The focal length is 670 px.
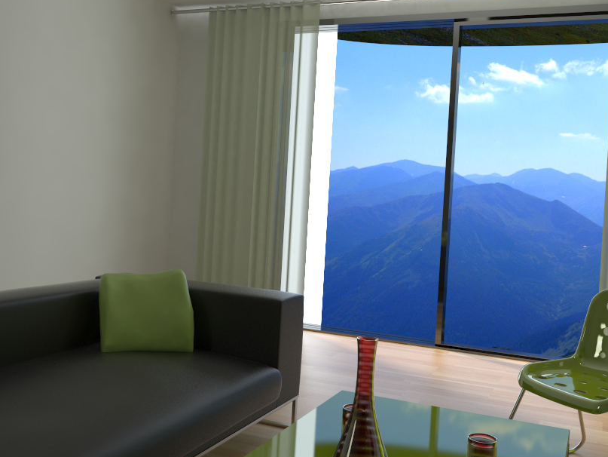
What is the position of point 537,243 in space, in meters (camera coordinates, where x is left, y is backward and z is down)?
(-3.71, -10.51, 0.23)

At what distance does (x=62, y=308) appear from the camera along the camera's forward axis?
108 inches

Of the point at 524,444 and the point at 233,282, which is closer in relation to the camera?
the point at 524,444

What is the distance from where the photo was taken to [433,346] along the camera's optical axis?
4.94 metres

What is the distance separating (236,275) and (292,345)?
2529mm

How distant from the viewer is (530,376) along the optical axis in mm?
2585

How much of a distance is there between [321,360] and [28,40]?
2818mm

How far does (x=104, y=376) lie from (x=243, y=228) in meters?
3.08

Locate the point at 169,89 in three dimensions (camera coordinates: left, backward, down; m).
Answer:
(1.16, -5.75, -1.20)

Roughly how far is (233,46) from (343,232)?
234 inches

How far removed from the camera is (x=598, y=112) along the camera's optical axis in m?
10.1

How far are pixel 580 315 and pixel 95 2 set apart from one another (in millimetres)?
8469

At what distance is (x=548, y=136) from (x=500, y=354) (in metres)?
6.57

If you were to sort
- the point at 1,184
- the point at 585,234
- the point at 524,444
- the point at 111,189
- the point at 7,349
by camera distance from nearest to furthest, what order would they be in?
the point at 524,444
the point at 7,349
the point at 1,184
the point at 111,189
the point at 585,234

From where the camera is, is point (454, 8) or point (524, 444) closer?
point (524, 444)

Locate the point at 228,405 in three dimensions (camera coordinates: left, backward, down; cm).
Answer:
(27, -244, 64)

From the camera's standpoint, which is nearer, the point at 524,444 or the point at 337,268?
the point at 524,444

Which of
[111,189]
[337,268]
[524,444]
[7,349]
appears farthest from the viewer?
[337,268]

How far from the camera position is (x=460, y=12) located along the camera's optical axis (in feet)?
15.8

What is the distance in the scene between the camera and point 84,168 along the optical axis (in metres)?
4.91

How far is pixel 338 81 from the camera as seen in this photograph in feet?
35.9

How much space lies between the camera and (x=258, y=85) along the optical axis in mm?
5346

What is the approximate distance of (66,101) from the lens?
4697 millimetres
